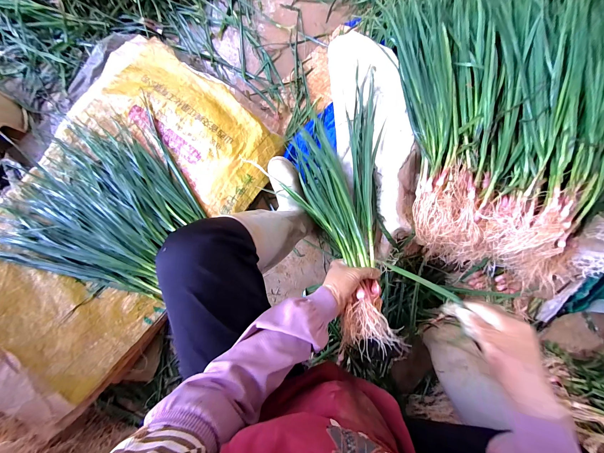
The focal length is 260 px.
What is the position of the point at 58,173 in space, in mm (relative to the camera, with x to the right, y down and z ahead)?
(-685, -151, 719)

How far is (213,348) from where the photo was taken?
1.134 feet

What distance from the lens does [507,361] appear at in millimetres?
300

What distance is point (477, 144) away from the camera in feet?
1.68

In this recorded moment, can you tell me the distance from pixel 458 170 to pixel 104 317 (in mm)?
906

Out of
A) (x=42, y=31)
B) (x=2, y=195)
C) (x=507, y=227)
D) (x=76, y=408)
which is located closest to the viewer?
(x=507, y=227)

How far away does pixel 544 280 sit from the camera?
1.893 ft

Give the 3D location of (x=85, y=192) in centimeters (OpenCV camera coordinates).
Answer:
(-59.6, -9.3, 70.2)

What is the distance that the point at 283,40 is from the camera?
867mm

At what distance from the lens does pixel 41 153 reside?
75.3cm

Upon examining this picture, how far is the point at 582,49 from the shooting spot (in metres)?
0.47

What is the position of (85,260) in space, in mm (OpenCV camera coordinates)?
(-574, 89, 675)

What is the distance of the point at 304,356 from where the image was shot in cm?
37.1

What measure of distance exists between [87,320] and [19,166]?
0.49 meters

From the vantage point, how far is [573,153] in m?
0.46

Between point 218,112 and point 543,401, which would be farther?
point 218,112

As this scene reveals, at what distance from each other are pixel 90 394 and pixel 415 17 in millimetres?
1187

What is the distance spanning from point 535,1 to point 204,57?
86.1 cm

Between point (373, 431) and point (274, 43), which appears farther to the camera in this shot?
point (274, 43)

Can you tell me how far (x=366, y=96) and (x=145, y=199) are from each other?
63.1cm

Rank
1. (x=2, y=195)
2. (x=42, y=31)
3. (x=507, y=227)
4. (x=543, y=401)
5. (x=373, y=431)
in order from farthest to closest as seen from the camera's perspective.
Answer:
(x=42, y=31), (x=2, y=195), (x=507, y=227), (x=373, y=431), (x=543, y=401)

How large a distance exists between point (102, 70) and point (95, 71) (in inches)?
1.43

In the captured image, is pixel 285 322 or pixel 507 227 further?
pixel 507 227
